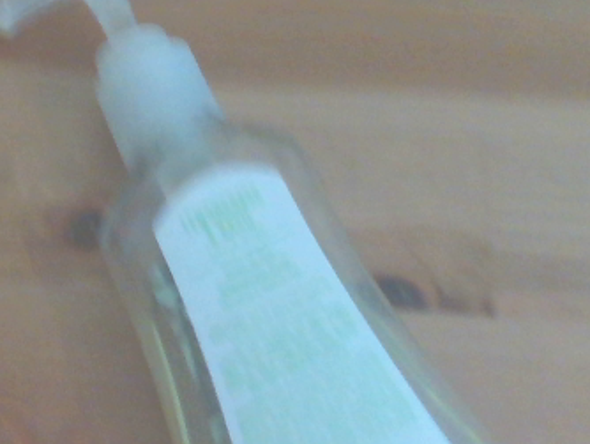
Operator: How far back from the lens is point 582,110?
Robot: 0.303 m
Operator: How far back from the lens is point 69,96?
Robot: 0.279 m
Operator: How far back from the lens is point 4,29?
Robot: 0.283 m
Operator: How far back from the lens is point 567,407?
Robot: 0.270 m
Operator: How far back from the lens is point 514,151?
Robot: 0.294 m
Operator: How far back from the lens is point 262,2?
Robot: 0.301 m
